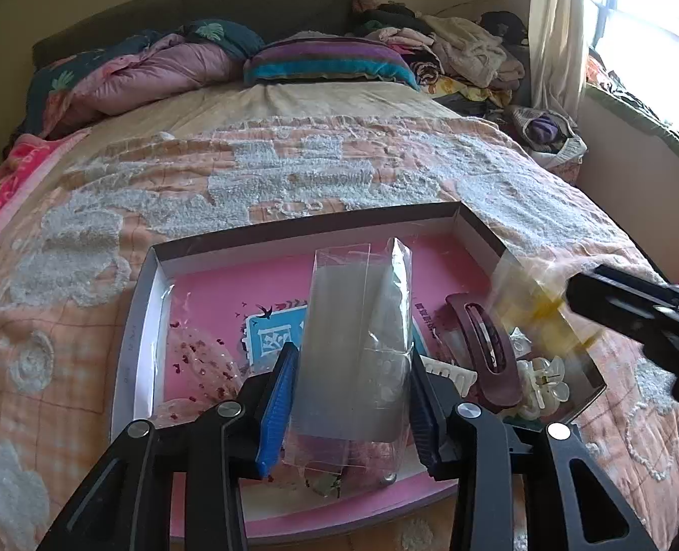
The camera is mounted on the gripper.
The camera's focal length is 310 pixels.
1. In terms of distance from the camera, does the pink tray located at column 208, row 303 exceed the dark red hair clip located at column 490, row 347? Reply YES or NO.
YES
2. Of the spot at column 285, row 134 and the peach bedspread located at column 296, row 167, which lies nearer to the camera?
the peach bedspread located at column 296, row 167
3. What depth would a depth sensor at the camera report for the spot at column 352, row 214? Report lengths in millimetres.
275 millimetres
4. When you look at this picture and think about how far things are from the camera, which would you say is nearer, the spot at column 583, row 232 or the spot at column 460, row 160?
the spot at column 583, row 232
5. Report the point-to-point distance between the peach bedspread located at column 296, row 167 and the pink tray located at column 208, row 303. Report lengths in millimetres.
248 millimetres
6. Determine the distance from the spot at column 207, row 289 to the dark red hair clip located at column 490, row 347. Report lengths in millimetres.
222 millimetres
